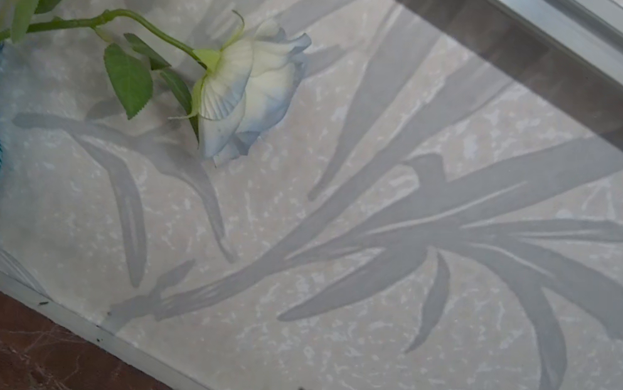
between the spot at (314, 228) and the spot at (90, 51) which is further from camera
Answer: The spot at (314, 228)
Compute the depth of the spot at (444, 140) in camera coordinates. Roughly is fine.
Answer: Approximately 333 millimetres
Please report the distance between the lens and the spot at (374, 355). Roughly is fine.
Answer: Approximately 413 millimetres
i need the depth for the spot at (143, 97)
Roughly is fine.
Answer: Approximately 228 millimetres
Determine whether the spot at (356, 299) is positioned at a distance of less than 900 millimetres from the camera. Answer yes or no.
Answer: Yes
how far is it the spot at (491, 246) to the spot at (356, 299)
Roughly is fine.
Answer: Approximately 115 millimetres
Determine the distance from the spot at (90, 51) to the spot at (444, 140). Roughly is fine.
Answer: Approximately 275 millimetres
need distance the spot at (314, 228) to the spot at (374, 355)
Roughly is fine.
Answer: Approximately 133 millimetres
